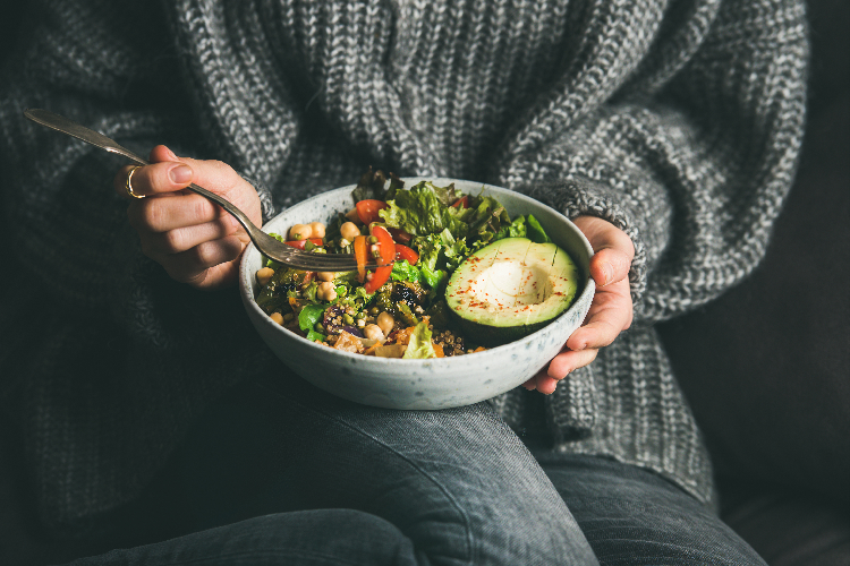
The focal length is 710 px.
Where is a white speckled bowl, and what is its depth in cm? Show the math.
Pixel: (419, 371)
Opposite edges: (260, 334), (586, 314)
Size in pixels = √((586 − 260)² + (334 − 314)²) = 327 px
True size ≈ 15.6 cm
Distance = focal length × true size / size in pixels = 710 × 15.6 / 327 = 33.9 cm
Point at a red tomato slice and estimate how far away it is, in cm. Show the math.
Pixel: (384, 259)
Opposite edges: (376, 290), (387, 231)
Size in pixels = √((387 − 376)² + (290 − 231)²) = 60 px
True size ≈ 3.3 cm
Distance = focal length × true size / size in pixels = 710 × 3.3 / 60 = 39.0 cm
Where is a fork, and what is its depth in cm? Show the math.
Pixel: (252, 231)
Opposite edges: (27, 109), (381, 265)
Size in pixels = √((381 − 27)² + (265 − 109)²) = 387 px
True size ≈ 20.5 cm
Distance = focal length × true size / size in pixels = 710 × 20.5 / 387 = 37.6 cm
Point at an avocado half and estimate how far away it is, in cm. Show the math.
Pixel: (511, 290)
Opposite edges: (451, 311), (575, 265)
Size in pixels = √((575 − 451)² + (311 − 265)²) = 132 px
True size ≈ 7.0 cm
Distance = focal length × true size / size in pixels = 710 × 7.0 / 132 = 37.7 cm
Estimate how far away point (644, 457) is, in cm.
49.6
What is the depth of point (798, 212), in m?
0.49
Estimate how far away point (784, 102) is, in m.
0.50
